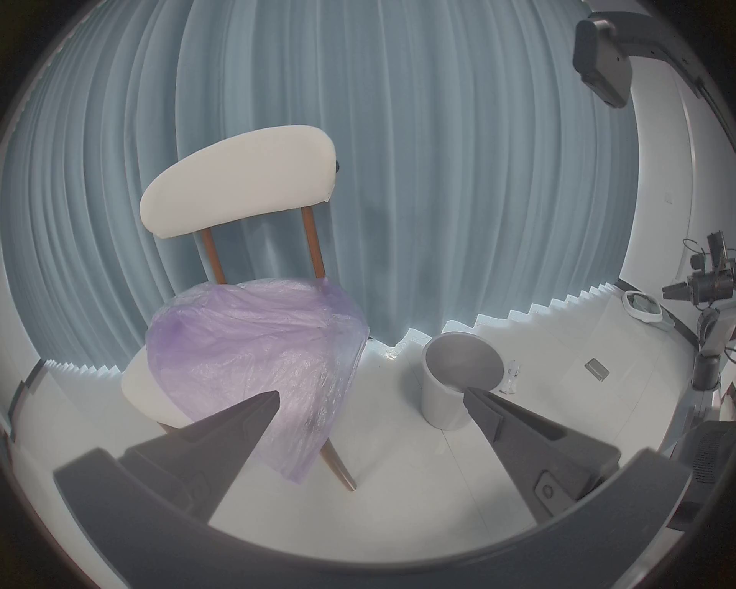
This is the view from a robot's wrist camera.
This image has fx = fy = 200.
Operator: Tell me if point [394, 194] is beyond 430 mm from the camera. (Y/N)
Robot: Y
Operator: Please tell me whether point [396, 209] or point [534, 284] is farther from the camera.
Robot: point [534, 284]
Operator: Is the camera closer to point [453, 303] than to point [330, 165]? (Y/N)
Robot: N
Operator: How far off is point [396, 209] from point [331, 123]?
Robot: 340 mm
